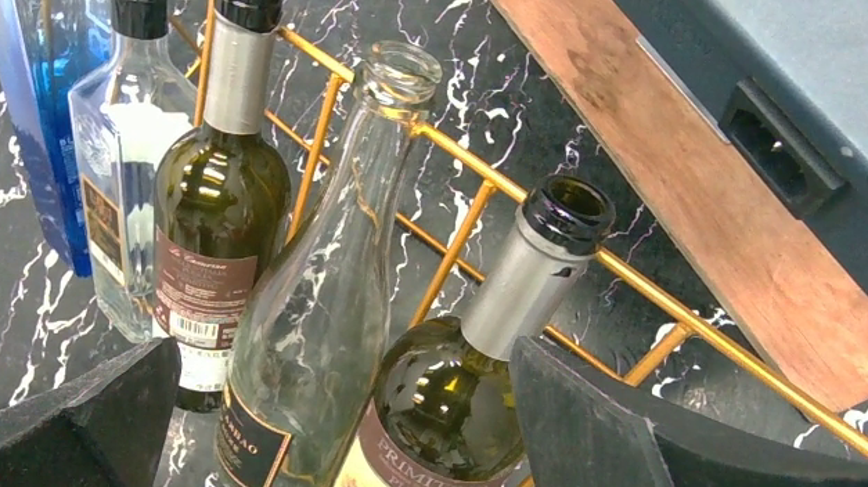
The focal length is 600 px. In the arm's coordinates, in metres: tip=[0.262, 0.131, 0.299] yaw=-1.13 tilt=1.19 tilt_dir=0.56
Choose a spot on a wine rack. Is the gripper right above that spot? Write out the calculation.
Wine rack: pixel (694, 325)
Where the gripper would land: (407, 384)
Gap right in the image ~ 0.104 m
Gap up in the image ~ 0.012 m
Image right, in the arm's axes = (cos(yaw), sin(yaw)) = (cos(-1.13), sin(-1.13)) = (0.427, -0.904)
Image up, in the arm's axes = (-sin(yaw), cos(yaw)) = (0.904, 0.427)
Move = gap right * image right + gap up * image up = 0.104 * (0.427, -0.904) + 0.012 * (0.904, 0.427) = (0.055, -0.089) m
Target = tip + move = (0.262, 0.131) + (0.055, -0.089) = (0.317, 0.042) m
Length of the move = sqrt(0.055**2 + (-0.089)**2) = 0.105 m
Lined up (within 0.02 m)? 0.105 >= 0.02, so no
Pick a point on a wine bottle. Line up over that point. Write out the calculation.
Wine bottle: pixel (222, 183)
Where the gripper would land: (407, 384)
Gap right in the image ~ -0.089 m
Gap up in the image ~ 0.103 m
Image right, in the arm's axes = (cos(yaw), sin(yaw)) = (cos(-1.13), sin(-1.13)) = (0.427, -0.904)
Image up, in the arm's axes = (-sin(yaw), cos(yaw)) = (0.904, 0.427)
Move = gap right * image right + gap up * image up = -0.089 * (0.427, -0.904) + 0.103 * (0.904, 0.427) = (0.055, 0.124) m
Target = tip + move = (0.262, 0.131) + (0.055, 0.124) = (0.317, 0.255) m
Length of the move = sqrt(0.055**2 + 0.124**2) = 0.136 m
Lined up to begin with (within 0.02 m)? 0.136 >= 0.02, so no
